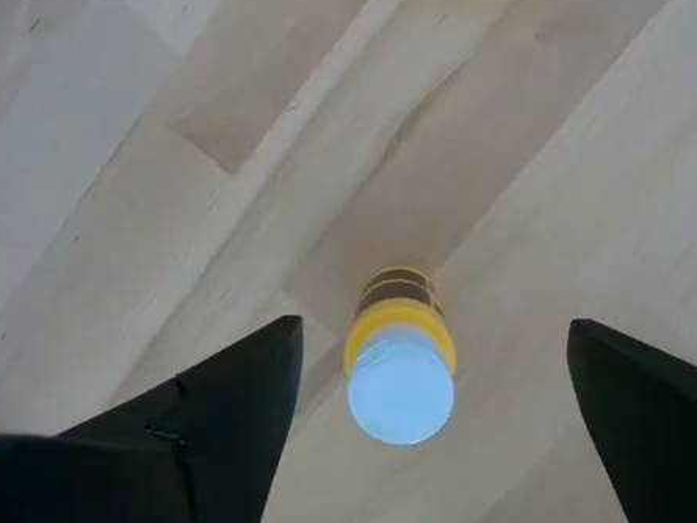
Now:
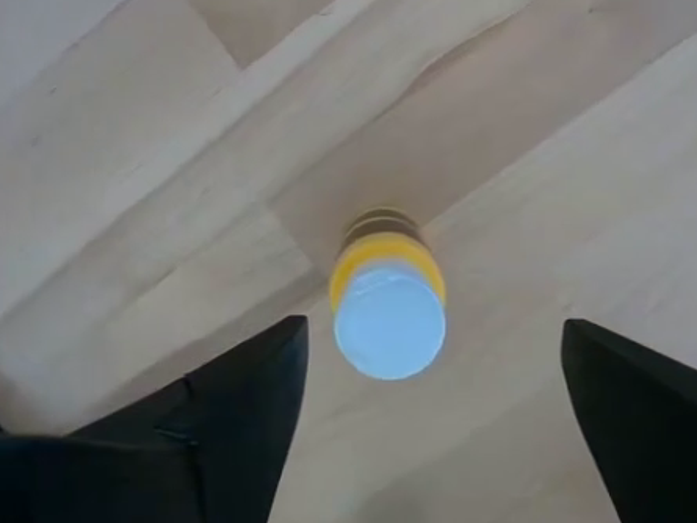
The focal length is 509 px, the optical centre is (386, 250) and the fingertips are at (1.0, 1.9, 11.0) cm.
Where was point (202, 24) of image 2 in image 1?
[189, 146]
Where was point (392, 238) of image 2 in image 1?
[392, 303]
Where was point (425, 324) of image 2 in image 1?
[432, 386]
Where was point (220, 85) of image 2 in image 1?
[215, 195]
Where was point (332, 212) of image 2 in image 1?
[344, 283]
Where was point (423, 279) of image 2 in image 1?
[427, 341]
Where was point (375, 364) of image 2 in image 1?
[393, 433]
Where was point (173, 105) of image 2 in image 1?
[179, 224]
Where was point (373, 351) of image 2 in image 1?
[389, 421]
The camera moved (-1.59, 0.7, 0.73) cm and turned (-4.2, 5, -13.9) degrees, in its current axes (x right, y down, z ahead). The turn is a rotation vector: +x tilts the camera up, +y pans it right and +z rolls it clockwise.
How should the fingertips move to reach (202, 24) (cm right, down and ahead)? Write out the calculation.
Match in image 1: (189, 146)
Lens distortion: small
Without the rotation = (189, 146) rotated by (4.2, -5, 13.9) degrees = (169, 49)
Shift in x = 169 - 202 = -33 px
Pixels from centre = 169 - 386 = -217 px
Depth = (focal length · move right - pixels from centre · move ahead) / shift = (509 · (-1.59) - (-217) · 0.73) / (-33) = (-809.31 - (-158.41)) / (-33) = -650.9 / (-33) = 19.7 cm
Right of the camera ≈ -7.2 cm
Down from the camera ≈ -8.9 cm
Offset = (right, down, depth) - fingertips = (-7.2, -8.9, 19.7) - (1.0, 1.9, 11.0) = (-8.2, -10.8, 8.7) cm
If I closed now, would that point be between the fingertips? no
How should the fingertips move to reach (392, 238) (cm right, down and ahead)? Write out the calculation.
Match in image 1: (392, 303)
Lens distortion: small
Without the rotation = (392, 303) rotated by (4.2, -5, 13.9) degrees = (340, 260)
Shift in x = 340 - 392 = -52 px
Pixels from centre = 340 - 386 = -46 px
Depth = (focal length · move right - pixels from centre · move ahead) / shift = (509 · (-1.59) - (-46) · 0.73) / (-52) = (-809.31 - (-33.58)) / (-52) = -775.73 / (-52) = 14.9 cm
Right of the camera = (x - centre x) · depth / focal length = (392 - 386) · 14.9 / 509 = 0.2 cm
Down from the camera = (y - centre y) · depth / focal length = (238 - 250) · 14.9 / 509 = -0.4 cm
Offset = (right, down, depth) - fingertips = (0.2, -0.4, 14.9) - (1.0, 1.9, 11.0) = (-0.8, -2.3, 3.9) cm
If I closed now, would that point be between the fingertips? no
